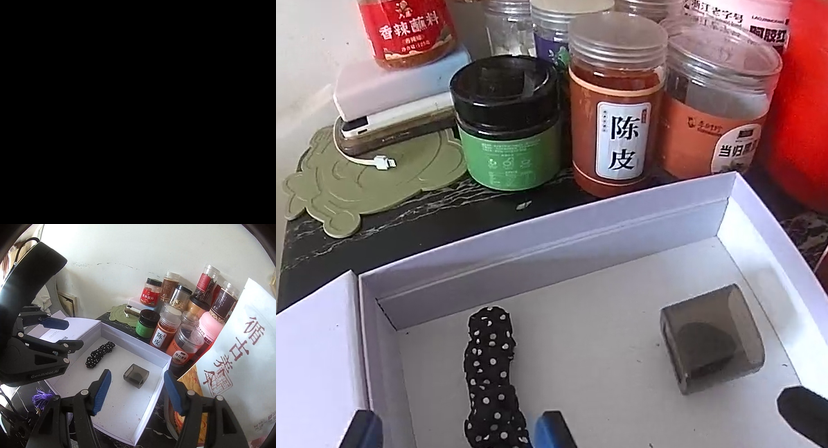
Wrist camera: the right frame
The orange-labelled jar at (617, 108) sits 24.9 centimetres from the camera.
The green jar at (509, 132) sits 27.0 centimetres from the camera.
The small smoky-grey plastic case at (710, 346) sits 19.5 centimetres from the camera.
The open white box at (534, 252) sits 22.9 centimetres from the camera.
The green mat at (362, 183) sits 32.6 centimetres from the camera.
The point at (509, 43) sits 32.6 centimetres from the camera.
